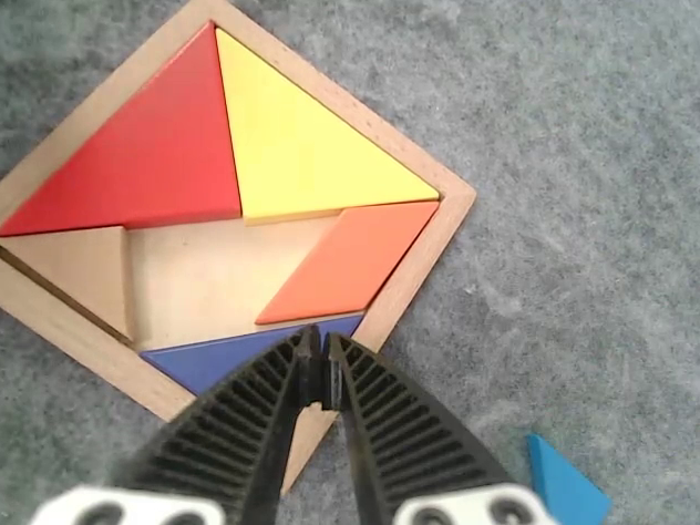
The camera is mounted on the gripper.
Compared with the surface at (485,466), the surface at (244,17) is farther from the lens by 9 centimeters.
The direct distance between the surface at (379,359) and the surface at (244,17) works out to 13 centimeters.
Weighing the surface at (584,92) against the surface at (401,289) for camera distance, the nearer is the surface at (401,289).
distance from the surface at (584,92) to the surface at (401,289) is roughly 13 centimeters
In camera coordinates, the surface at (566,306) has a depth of 19 centimeters.
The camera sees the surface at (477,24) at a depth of 21 centimeters.
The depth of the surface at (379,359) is 12 centimeters.
